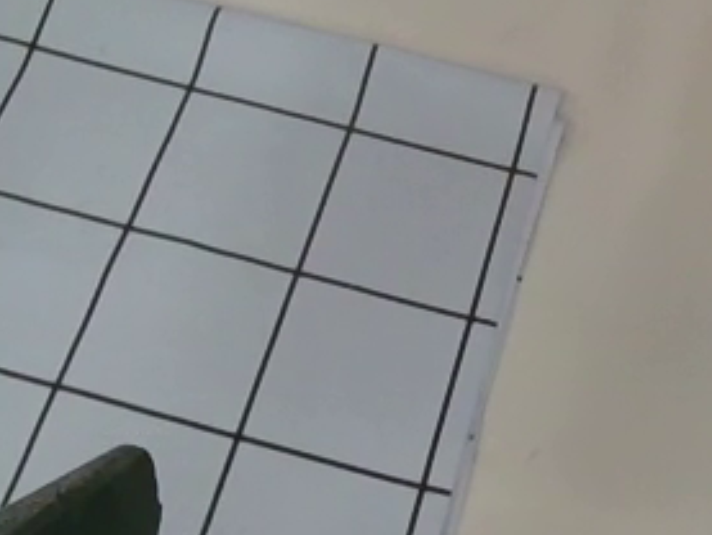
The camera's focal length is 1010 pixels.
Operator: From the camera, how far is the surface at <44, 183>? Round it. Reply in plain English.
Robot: The camera is 50 centimetres from the surface at <44, 183>.
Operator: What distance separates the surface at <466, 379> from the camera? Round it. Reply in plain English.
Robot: Around 44 centimetres.
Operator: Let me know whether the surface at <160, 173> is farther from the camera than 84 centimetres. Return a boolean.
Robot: False
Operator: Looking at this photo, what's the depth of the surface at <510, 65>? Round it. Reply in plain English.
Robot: Approximately 52 centimetres.
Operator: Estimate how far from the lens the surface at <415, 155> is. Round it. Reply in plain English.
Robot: Roughly 50 centimetres from the viewpoint.
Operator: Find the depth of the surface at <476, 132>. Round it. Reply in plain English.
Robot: Roughly 50 centimetres.
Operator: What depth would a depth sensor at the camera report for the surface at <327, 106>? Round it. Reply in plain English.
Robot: The camera is 51 centimetres from the surface at <327, 106>.
